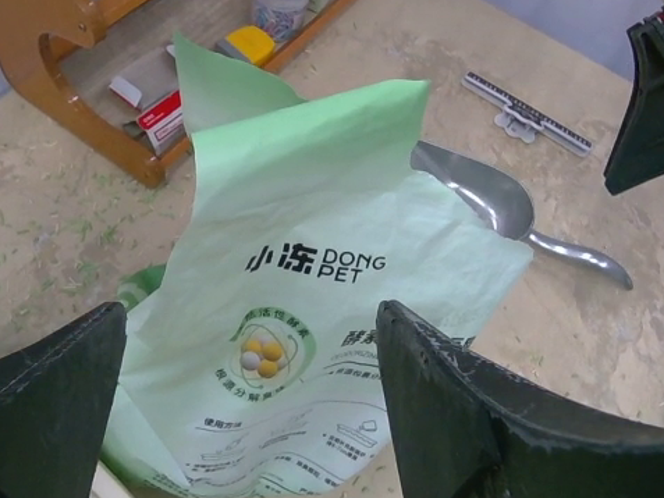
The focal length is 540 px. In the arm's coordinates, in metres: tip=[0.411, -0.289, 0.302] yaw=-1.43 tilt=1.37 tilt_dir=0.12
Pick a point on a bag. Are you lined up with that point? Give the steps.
Bag: at (249, 395)
Going straight down, the gripper lands at: (239, 410)
Error right in the image ≈ 0.005 m
Error up in the image ≈ 0.005 m
Image right, in the arm's axes = (cos(yaw), sin(yaw)) = (cos(-1.43), sin(-1.43)) = (0.140, -0.990)
Image up, in the arm's axes = (-sin(yaw), cos(yaw)) = (0.990, 0.140)
Move = error right × image right + error up × image up = 0.005 × (0.140, -0.990) + 0.005 × (0.990, 0.140) = (0.006, -0.004) m
New position = tip + move = (0.411, -0.289) + (0.006, -0.004) = (0.417, -0.293) m
Length of the move = √(0.006² + (-0.004)²) = 0.007 m
Lined up (within 0.02 m)? 0.007 < 0.02, so yes
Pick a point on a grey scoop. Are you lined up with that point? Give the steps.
Grey scoop: at (493, 194)
Going straight down, the gripper lands at: (239, 410)
Error right in the image ≈ 0.233 m
Error up in the image ≈ 0.226 m
Image right, in the arm's axes = (cos(yaw), sin(yaw)) = (cos(-1.43), sin(-1.43)) = (0.140, -0.990)
Image up, in the arm's axes = (-sin(yaw), cos(yaw)) = (0.990, 0.140)
Move = error right × image right + error up × image up = 0.233 × (0.140, -0.990) + 0.226 × (0.990, 0.140) = (0.256, -0.199) m
New position = tip + move = (0.411, -0.289) + (0.256, -0.199) = (0.667, -0.488) m
Length of the move = √(0.256² + (-0.199)²) = 0.324 m
Lined up (within 0.02 m)? 0.324 ≥ 0.02, so no
